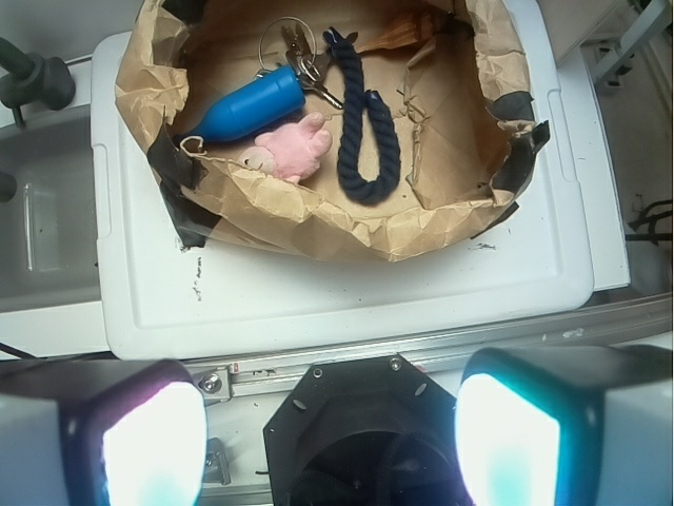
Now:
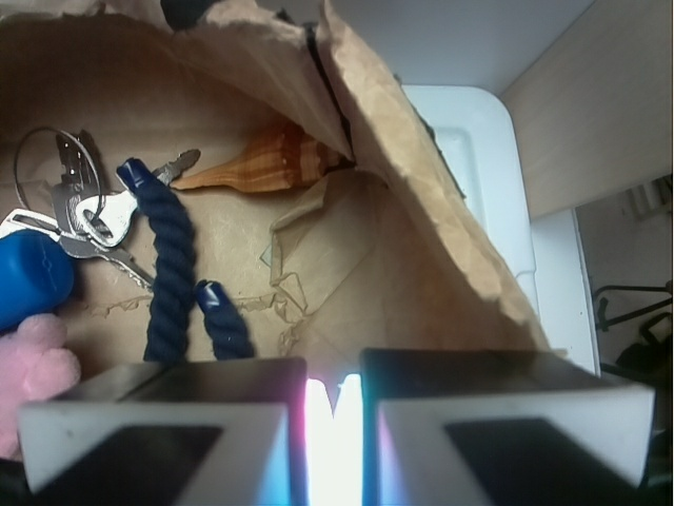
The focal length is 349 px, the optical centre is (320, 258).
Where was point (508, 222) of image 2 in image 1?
[542, 66]
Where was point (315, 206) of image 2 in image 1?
[431, 49]
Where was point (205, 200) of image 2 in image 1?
[364, 60]
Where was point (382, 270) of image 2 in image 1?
[468, 91]
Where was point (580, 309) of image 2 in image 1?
[594, 121]
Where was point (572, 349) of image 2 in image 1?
[589, 145]
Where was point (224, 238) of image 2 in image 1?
[376, 80]
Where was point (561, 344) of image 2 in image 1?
[582, 141]
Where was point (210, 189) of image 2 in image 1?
[367, 53]
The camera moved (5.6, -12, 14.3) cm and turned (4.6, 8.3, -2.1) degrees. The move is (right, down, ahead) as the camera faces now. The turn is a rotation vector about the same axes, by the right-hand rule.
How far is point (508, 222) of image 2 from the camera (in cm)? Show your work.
Same point in image 1: (542, 66)
Lens distortion: too large to triangulate
Estimated depth ~ 18.3 cm
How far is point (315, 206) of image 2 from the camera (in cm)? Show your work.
Same point in image 1: (431, 49)
Lens distortion: too large to triangulate
Estimated depth ~ 15.0 cm
